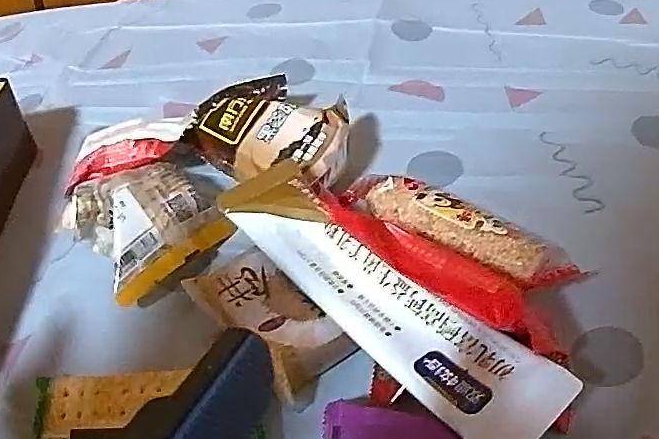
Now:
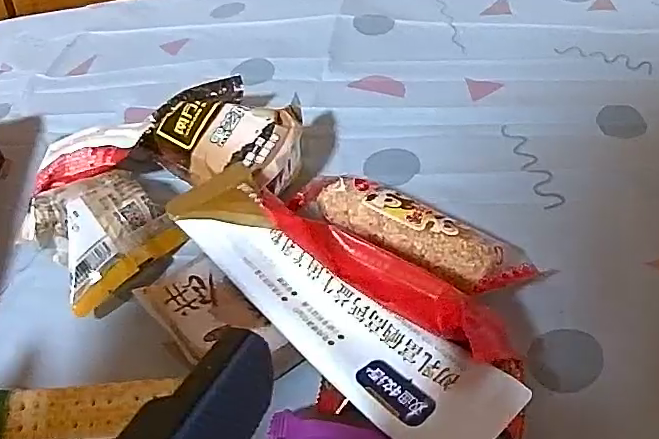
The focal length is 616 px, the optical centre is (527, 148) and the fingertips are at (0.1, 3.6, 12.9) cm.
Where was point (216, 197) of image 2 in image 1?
[267, 192]
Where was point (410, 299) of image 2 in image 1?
[467, 293]
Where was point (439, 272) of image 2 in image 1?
[491, 269]
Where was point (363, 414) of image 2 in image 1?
[420, 402]
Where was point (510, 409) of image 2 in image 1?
[561, 400]
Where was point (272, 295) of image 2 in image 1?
[328, 287]
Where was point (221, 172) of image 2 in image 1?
[269, 168]
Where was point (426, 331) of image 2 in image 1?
[483, 324]
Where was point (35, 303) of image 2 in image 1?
[74, 291]
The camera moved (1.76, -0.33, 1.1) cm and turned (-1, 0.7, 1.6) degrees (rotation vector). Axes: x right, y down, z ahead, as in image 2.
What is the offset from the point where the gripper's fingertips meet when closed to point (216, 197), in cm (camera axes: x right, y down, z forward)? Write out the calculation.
In image 1: (267, 192)
Lens distortion: too large to triangulate
Depth by eye ≈ 24.2 cm
Right of the camera ≈ -13.5 cm
Down from the camera ≈ 2.1 cm
Offset = (right, down, depth) − fingertips = (-13.5, 2.1, 24.2) − (0.1, 3.6, 12.9) = (-13.6, -1.5, 11.3) cm
Between the fingers? no
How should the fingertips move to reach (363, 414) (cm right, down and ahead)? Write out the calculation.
In image 1: (420, 402)
Lens distortion: too large to triangulate
Depth by eye ≈ 19.6 cm
Right of the camera ≈ -5.8 cm
Down from the camera ≈ 9.3 cm
Offset = (right, down, depth) − fingertips = (-5.8, 9.3, 19.6) − (0.1, 3.6, 12.9) = (-5.9, 5.7, 6.7) cm
Between the fingers? no
